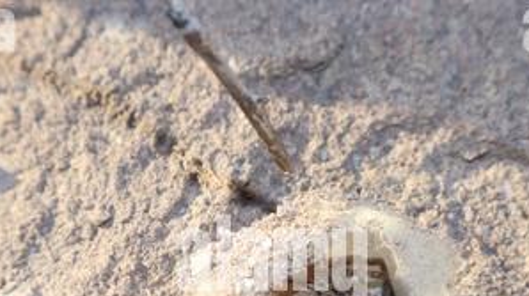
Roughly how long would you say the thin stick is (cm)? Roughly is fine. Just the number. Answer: 2
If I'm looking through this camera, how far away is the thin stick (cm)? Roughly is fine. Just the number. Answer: 11
